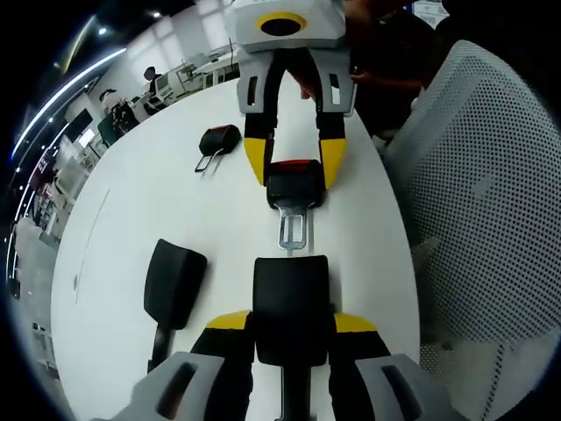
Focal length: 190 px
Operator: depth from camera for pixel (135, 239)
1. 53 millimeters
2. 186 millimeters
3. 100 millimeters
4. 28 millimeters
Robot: 2
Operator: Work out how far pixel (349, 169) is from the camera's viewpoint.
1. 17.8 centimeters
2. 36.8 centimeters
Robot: 1
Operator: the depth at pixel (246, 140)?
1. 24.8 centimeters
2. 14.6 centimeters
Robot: 2
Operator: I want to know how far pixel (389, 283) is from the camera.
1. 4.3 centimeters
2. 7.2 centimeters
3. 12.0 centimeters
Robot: 3
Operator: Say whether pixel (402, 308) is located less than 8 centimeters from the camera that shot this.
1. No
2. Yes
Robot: 1
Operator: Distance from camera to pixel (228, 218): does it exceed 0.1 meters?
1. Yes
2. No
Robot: 1
